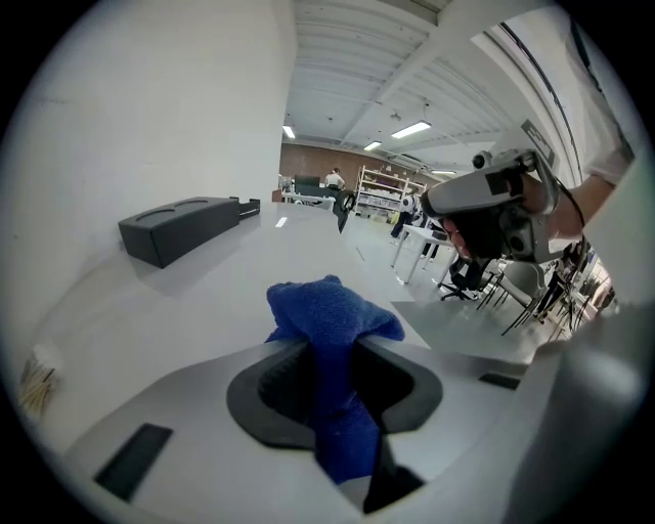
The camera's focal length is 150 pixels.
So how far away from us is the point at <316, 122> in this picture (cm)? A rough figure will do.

313 centimetres

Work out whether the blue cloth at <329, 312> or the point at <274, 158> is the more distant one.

the point at <274, 158>

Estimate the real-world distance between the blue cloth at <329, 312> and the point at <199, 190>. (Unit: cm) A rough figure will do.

65 centimetres

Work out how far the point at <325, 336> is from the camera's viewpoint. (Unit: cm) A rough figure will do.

9 centimetres

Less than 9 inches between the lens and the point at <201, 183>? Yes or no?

no

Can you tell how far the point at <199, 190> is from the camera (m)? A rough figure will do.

0.44 metres

